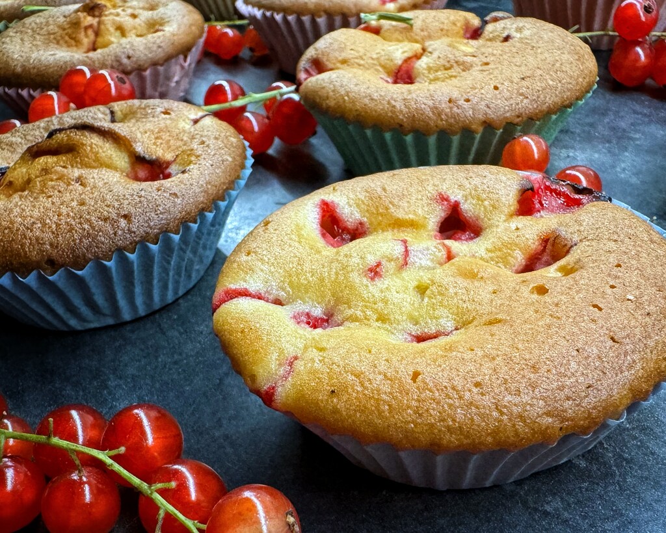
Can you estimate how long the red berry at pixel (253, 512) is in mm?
About 13 millimetres.
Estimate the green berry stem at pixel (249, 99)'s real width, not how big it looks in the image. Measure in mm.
About 2 millimetres.
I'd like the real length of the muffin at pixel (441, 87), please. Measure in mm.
About 66 millimetres.
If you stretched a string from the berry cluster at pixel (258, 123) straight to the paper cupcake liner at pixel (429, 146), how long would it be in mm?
About 45 millimetres.
